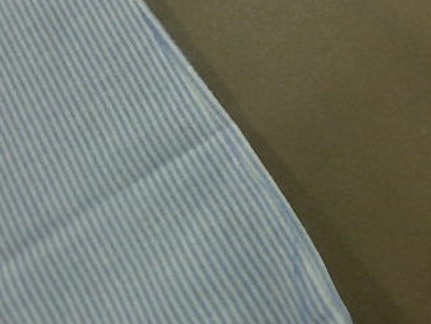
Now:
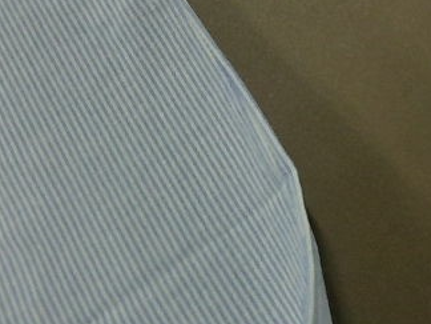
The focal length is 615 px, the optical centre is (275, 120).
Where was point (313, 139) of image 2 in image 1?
[226, 94]
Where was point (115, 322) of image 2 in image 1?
[3, 279]
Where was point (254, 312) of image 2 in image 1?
[151, 272]
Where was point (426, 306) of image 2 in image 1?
[331, 270]
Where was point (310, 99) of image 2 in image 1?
[226, 52]
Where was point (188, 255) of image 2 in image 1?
[85, 210]
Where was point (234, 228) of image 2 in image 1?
[136, 184]
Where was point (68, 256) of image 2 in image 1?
out of view
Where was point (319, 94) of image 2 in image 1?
[236, 47]
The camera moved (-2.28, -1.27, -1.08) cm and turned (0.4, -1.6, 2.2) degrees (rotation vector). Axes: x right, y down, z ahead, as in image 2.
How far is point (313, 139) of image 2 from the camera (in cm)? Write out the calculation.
Match in image 1: (226, 94)
Lens distortion: small
With the camera's turn undone = (226, 94) rotated by (-0.4, 1.6, -2.2) degrees = (242, 100)
Disparity in x = 242 - 313 = -71 px
Pixels from centre = 242 - 275 = -33 px
Depth = (focal length × move right - pixels from centre × move ahead) / disparity = (615 × (-2.28) - (-33) × (-1.08)) / (-71) = (-1402.2 - 35.64) / (-71) = -1437.84 / (-71) = 20.3 cm
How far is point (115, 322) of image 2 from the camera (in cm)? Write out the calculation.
Match in image 1: (3, 279)
Lens distortion: small
With the camera's turn undone = (3, 279) rotated by (-0.4, 1.6, -2.2) degrees = (29, 292)
Disparity in x = 29 - 115 = -86 px
Pixels from centre = 29 - 275 = -246 px
Depth = (focal length × move right - pixels from centre × move ahead) / disparity = (615 × (-2.28) - (-246) × (-1.08)) / (-86) = (-1402.2 - 265.68) / (-86) = -1667.88 / (-86) = 19.4 cm
